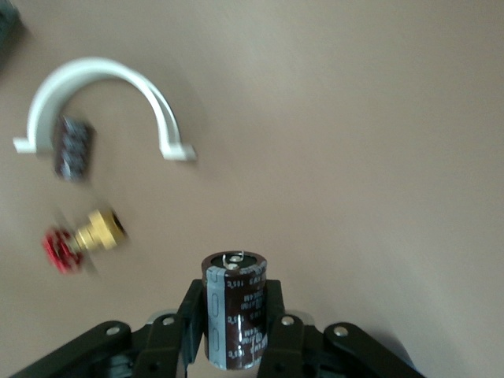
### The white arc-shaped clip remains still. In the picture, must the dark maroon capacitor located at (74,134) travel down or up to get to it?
up

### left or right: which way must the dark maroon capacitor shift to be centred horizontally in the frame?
right

